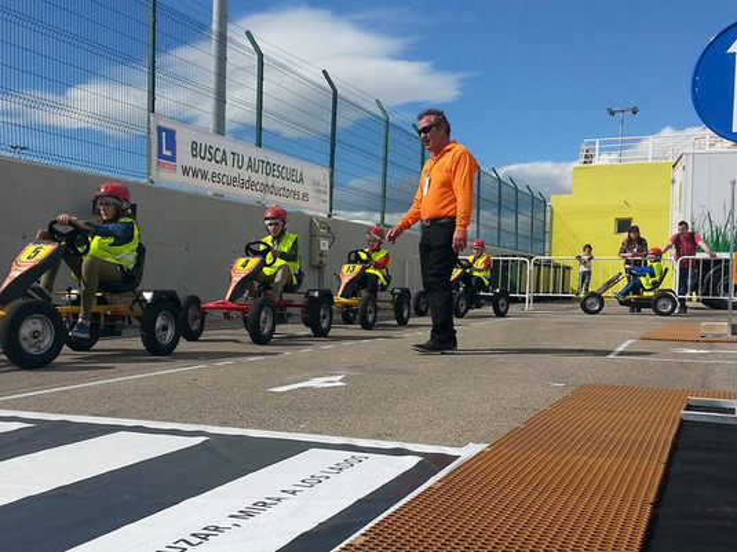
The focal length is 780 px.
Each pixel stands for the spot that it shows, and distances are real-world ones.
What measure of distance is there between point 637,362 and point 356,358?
244cm

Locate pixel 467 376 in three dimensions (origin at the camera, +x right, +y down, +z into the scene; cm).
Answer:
(71, 73, 570)

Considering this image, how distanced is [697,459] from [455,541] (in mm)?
1409

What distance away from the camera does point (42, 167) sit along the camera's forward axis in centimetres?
915

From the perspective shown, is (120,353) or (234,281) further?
(234,281)

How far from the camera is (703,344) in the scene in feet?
29.4

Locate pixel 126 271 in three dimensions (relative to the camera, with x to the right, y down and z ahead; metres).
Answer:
(-2.21, -0.04, 7.02)

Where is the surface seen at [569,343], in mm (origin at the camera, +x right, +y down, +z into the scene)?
(2246, 756, 8912)

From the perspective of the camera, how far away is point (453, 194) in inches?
291

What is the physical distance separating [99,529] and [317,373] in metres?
3.55

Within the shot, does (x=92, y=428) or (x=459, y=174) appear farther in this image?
(x=459, y=174)

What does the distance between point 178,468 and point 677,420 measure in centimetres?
242

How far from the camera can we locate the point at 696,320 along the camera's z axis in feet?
48.8

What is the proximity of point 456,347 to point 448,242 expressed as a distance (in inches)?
42.6

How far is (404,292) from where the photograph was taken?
12.4 meters

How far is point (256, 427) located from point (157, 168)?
8.05 m

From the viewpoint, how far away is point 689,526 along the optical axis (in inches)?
89.0

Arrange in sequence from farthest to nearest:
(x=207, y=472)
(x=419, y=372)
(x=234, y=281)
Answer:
(x=234, y=281)
(x=419, y=372)
(x=207, y=472)

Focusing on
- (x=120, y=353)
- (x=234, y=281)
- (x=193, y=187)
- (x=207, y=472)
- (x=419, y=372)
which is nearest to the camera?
(x=207, y=472)

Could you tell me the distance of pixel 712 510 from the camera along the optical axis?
2.42 metres

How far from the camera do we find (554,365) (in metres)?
6.57

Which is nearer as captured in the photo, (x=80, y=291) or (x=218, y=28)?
(x=80, y=291)

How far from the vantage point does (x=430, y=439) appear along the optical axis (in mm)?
3491
